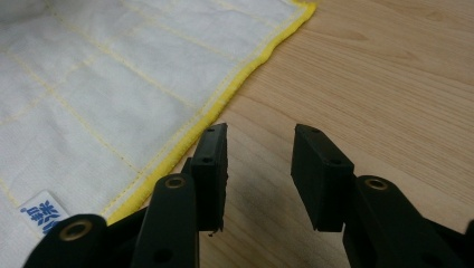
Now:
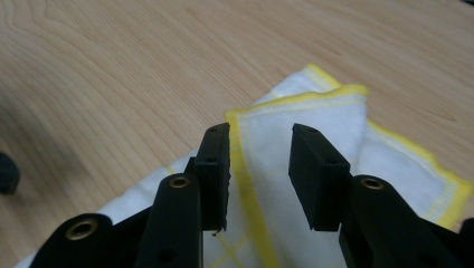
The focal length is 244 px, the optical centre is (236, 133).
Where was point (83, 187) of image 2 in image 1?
[12, 52]
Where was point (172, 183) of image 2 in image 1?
on the gripper
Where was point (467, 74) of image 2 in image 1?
out of view
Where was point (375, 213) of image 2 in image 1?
on the gripper
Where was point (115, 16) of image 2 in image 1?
out of view
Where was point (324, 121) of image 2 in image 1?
out of view
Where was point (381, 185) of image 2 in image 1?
on the gripper
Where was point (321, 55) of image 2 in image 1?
out of view
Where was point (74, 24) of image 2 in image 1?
out of view
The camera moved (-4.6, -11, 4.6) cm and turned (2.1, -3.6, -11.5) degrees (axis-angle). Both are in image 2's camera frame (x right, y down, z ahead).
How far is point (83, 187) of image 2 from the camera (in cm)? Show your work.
Match in image 1: (12, 52)
Lens distortion: small
With the camera's turn undone = (12, 52) rotated by (-2.1, 3.6, 11.5) degrees = (59, 27)
Disparity in y = 27 − 187 = -160 px
Pixels from centre = 27 − 133 = -106 px
Depth = (focal length × move down − pixels from centre × move ahead) / disparity = (244 × (-11) − (-106) × 4.6) / (-160) = (-2684 − (-487.6)) / (-160) = -2196.4 / (-160) = 13.7 cm
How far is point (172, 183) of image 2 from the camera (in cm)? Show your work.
Match in image 1: it moves with the camera, so can't triangulate
Estimated depth ≈ 7.0 cm
